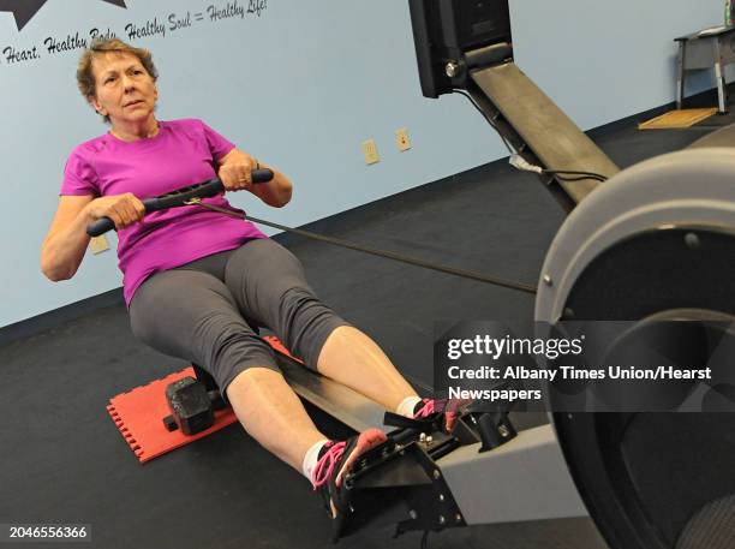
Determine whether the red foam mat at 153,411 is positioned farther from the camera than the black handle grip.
Yes.
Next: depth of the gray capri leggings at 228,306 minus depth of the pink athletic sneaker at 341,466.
1.6 ft.
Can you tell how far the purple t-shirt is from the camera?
9.3 ft.
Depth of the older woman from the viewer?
9.2 ft.
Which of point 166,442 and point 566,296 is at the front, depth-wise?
Point 566,296.
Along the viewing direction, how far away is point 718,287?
5.4 ft.
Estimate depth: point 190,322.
8.5 ft.
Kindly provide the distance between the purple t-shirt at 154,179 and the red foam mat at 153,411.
2.4 ft.
